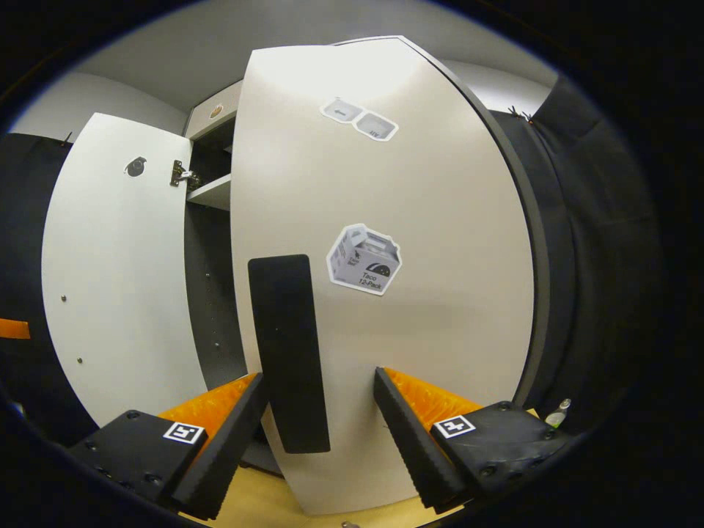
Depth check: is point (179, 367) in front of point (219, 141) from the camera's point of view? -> yes
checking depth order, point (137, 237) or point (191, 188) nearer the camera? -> point (137, 237)
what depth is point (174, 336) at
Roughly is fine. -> approximately 11 in
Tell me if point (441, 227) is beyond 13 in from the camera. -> no
